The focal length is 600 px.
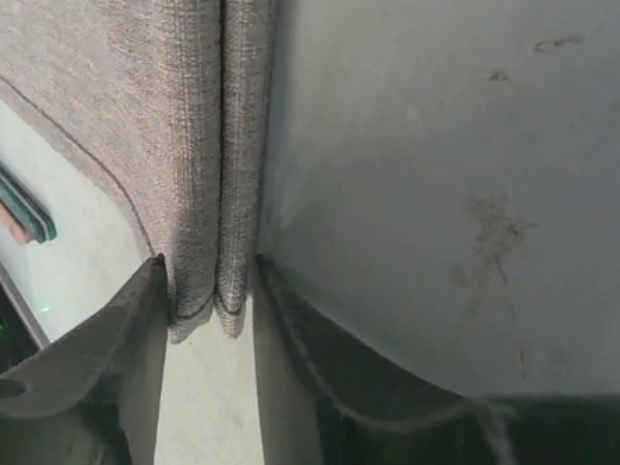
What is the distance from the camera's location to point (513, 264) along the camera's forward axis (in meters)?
0.10

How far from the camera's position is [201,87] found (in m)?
0.12

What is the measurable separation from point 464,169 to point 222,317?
8.6 centimetres

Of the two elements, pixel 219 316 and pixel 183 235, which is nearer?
pixel 183 235

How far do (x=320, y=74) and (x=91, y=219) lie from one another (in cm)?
15.2

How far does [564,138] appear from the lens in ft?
0.28

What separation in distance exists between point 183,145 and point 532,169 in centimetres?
7.0

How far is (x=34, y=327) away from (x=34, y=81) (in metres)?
0.23

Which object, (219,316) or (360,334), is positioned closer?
(360,334)

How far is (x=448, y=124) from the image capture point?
0.322ft

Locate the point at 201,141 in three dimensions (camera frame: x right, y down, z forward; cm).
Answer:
(-2.3, -1.9, 12.6)

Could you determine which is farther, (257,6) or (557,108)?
(257,6)

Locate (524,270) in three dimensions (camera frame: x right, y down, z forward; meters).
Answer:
(0.032, 0.006, 0.098)

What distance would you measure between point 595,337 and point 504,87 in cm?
3.8

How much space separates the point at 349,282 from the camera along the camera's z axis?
0.424ft

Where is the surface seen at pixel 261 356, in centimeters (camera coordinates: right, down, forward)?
(-1.1, 2.7, 13.2)

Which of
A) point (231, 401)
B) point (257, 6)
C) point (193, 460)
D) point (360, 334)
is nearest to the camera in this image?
point (257, 6)

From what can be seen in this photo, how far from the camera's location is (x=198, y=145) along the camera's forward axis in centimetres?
12.7

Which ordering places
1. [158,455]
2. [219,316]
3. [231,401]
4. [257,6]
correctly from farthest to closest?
[158,455] → [231,401] → [219,316] → [257,6]

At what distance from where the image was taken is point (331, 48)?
0.360 feet

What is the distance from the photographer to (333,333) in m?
0.10

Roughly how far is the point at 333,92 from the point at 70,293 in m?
0.23

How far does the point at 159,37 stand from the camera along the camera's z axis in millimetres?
123
